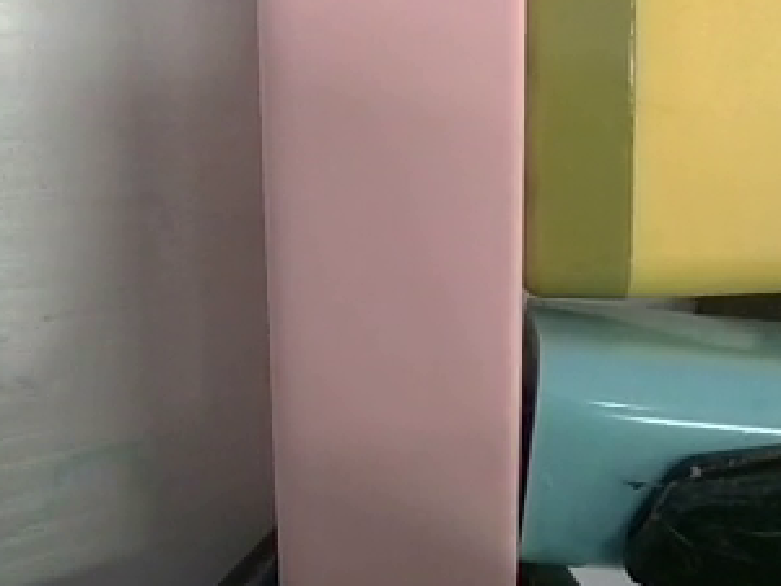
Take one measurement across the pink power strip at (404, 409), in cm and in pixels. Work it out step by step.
Real size: about 2.5 cm
Edges: (276, 409), (517, 409)
Size in pixels = 517 - 276 = 241 px
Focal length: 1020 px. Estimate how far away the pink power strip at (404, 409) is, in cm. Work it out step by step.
Depth = focal length * real size / size in pixels = 1020 * 2.5 / 241 = 10.6 cm
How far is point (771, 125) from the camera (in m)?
0.116
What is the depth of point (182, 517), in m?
0.138
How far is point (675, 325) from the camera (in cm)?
12.6
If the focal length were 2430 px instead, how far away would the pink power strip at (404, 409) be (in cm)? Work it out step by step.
Depth = focal length * real size / size in pixels = 2430 * 2.5 / 241 = 25.2 cm
